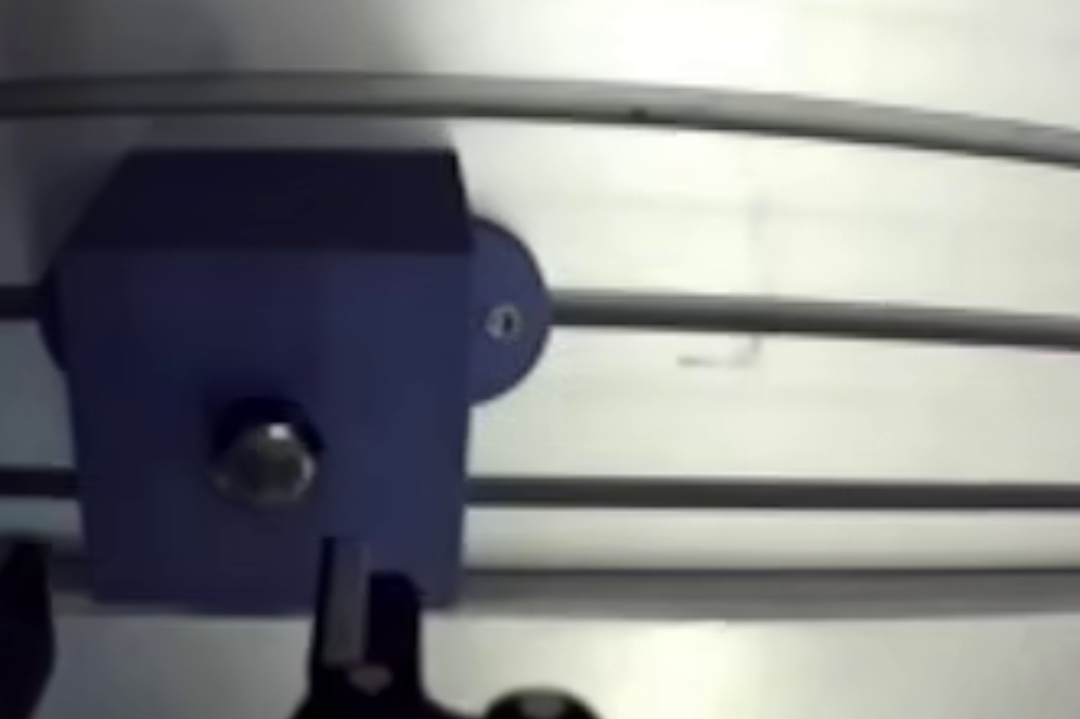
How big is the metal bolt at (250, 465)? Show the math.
Physical span ≈ 1.9 cm
Edges: (213, 465), (317, 465)
Span in pixels = 317 - 213 = 104 px
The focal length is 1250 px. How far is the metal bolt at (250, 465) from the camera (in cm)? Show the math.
Distance = focal length * physical span / span in pixels = 1250 * 1.9 / 104 = 22.8 cm
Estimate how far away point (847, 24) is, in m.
0.257
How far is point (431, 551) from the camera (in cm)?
23.8
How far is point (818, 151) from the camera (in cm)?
27.2
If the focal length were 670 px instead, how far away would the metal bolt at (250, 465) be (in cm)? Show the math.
Distance = focal length * physical span / span in pixels = 670 * 1.9 / 104 = 12.2 cm
